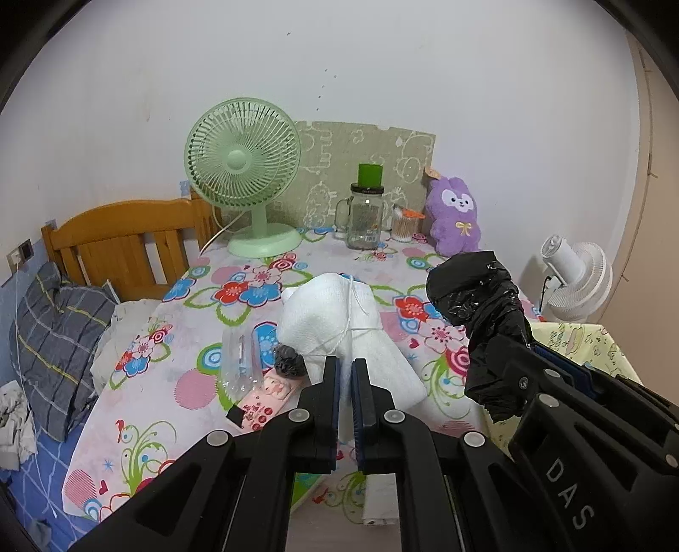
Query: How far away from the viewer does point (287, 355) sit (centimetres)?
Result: Roughly 26.1 cm
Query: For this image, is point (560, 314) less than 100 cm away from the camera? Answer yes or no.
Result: Yes
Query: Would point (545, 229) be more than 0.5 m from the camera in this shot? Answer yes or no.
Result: Yes
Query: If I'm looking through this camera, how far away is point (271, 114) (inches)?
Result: Roughly 13.7 in
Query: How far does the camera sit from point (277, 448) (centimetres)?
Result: Roughly 6.1 cm
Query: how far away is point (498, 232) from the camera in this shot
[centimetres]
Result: Roughly 70.9 cm
